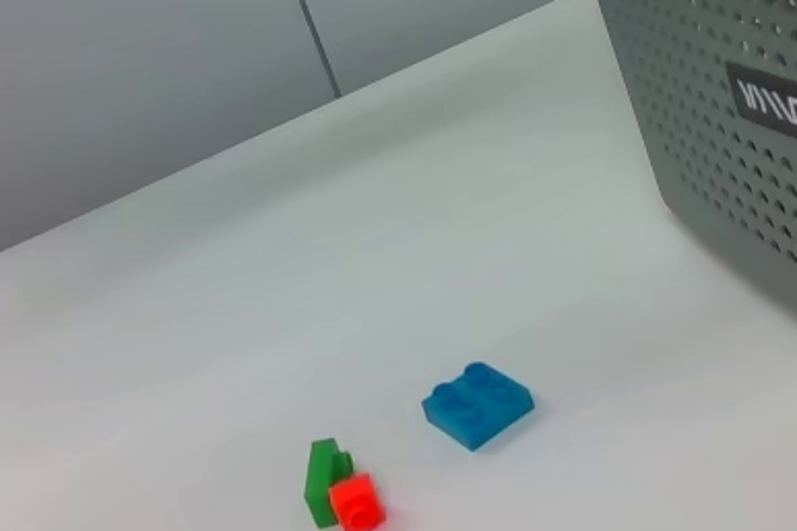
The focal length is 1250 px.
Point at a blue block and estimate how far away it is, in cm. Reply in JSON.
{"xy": [486, 401], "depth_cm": 49.3}
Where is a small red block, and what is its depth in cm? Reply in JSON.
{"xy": [356, 505], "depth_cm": 46.0}
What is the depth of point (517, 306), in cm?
56.2
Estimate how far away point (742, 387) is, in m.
0.461
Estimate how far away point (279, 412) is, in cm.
55.3
